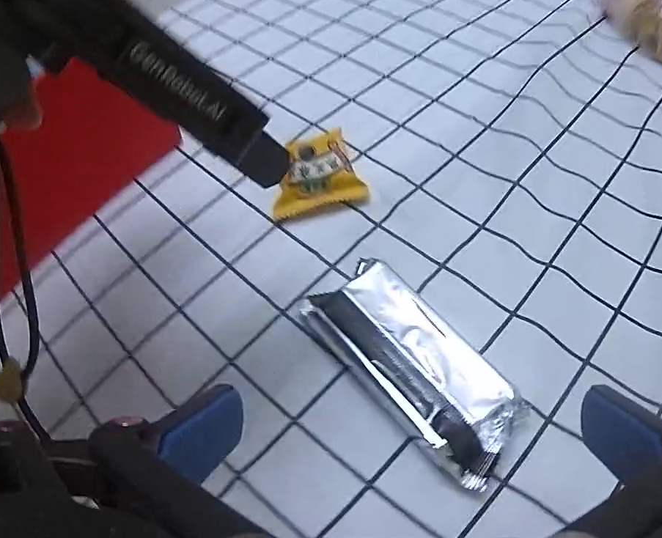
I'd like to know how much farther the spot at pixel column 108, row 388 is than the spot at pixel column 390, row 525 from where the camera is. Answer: 0.054 metres
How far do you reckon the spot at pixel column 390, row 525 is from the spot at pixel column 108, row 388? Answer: 0.162 metres
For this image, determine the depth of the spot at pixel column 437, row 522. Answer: 0.216 metres
